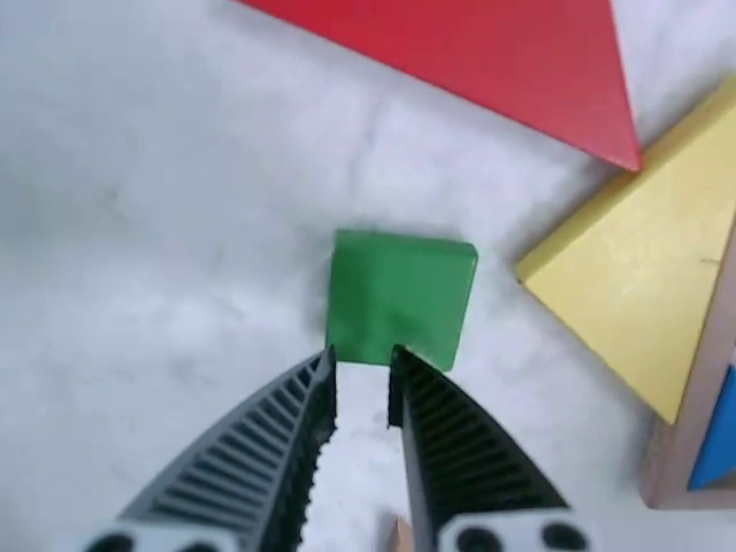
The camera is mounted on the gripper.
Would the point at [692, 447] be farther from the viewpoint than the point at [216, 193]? yep
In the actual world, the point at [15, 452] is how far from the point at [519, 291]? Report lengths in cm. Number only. 16.5
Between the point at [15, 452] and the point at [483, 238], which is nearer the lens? point at [483, 238]
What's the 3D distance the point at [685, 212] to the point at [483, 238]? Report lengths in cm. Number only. 4.6
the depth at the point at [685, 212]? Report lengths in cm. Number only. 12.1
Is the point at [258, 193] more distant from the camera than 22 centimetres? nope
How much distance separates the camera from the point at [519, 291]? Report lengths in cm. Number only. 14.0
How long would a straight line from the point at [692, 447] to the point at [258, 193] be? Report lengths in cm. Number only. 14.1
